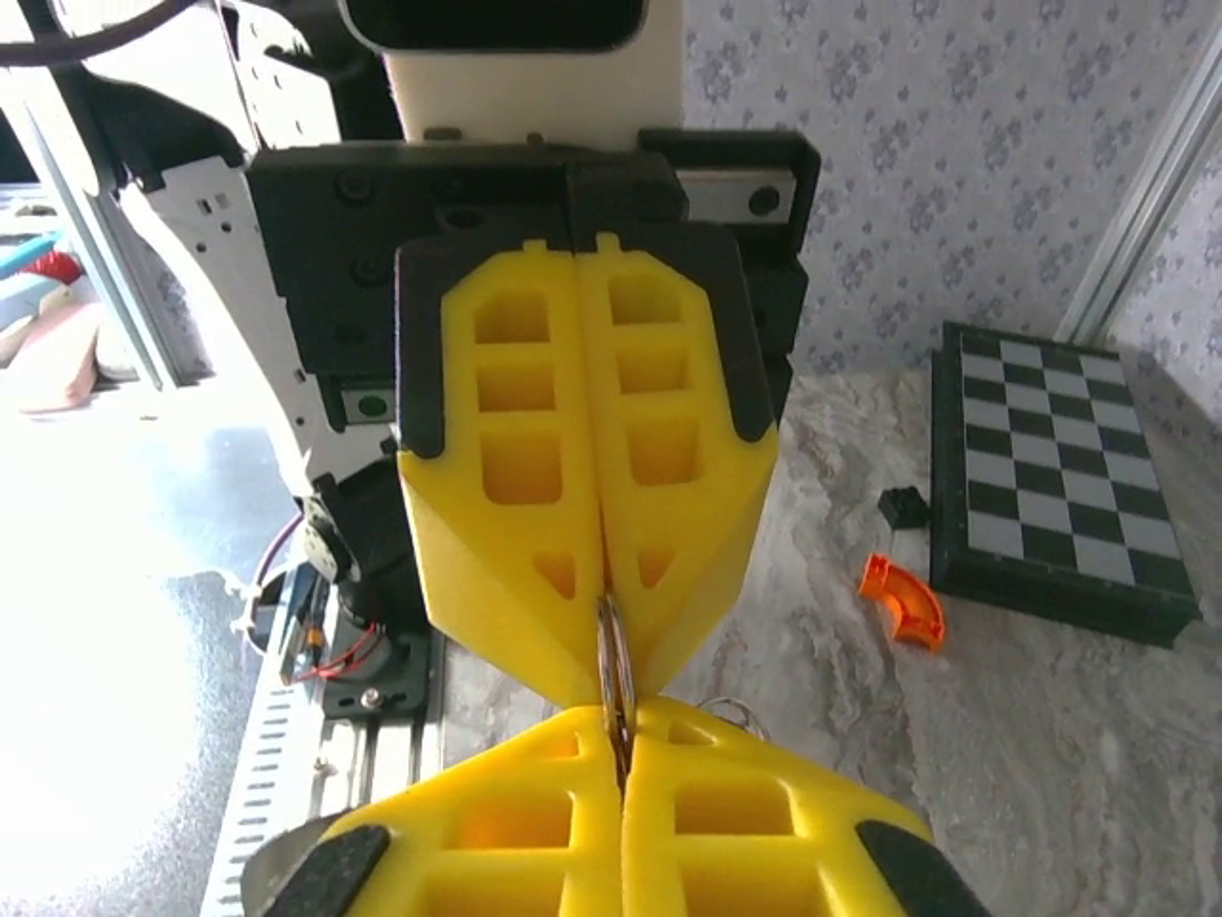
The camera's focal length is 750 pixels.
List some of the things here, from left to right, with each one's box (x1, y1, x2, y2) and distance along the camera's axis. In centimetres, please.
orange curved pipe: [859, 554, 945, 651]; 56.1 cm
small black block: [878, 487, 930, 529]; 64.4 cm
black and white chessboard: [930, 325, 1199, 646]; 62.0 cm

